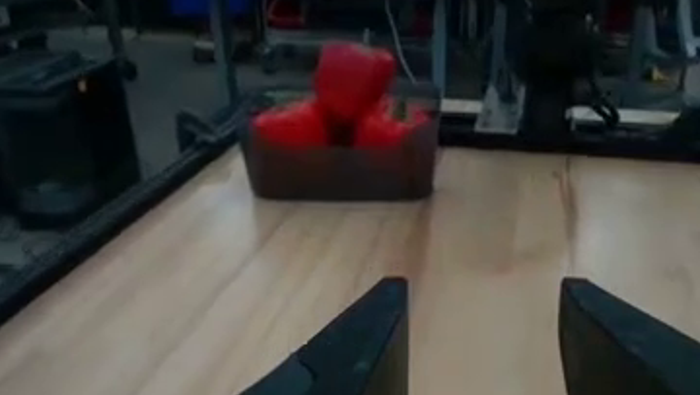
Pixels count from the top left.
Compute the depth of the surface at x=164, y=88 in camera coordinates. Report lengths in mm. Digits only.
3835

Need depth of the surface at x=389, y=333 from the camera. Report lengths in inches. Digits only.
3.2

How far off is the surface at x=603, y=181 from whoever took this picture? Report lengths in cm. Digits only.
63.3

